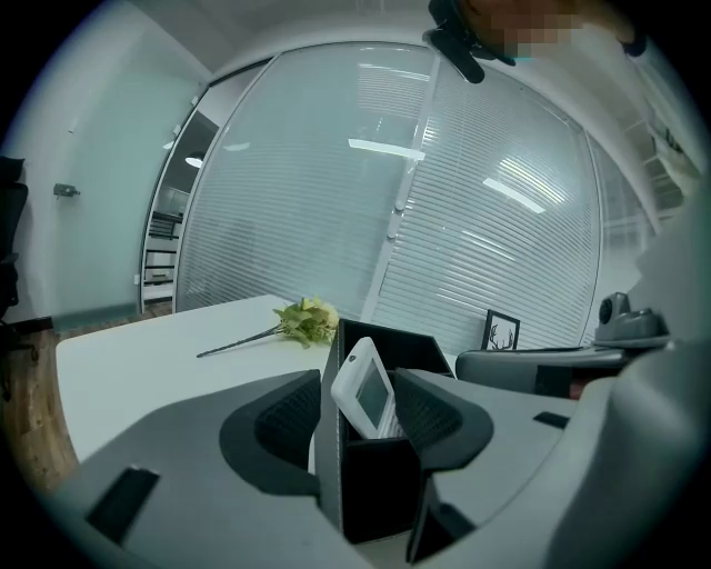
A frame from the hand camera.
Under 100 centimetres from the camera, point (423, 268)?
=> Yes.
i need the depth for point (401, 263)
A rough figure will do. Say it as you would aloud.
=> Fifty-five centimetres.
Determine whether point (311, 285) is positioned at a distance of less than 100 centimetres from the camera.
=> Yes.
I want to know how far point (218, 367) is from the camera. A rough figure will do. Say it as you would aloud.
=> Twenty centimetres.
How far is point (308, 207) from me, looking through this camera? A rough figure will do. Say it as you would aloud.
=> Fifty-eight centimetres.
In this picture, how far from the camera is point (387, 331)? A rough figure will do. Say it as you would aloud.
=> Nineteen centimetres.
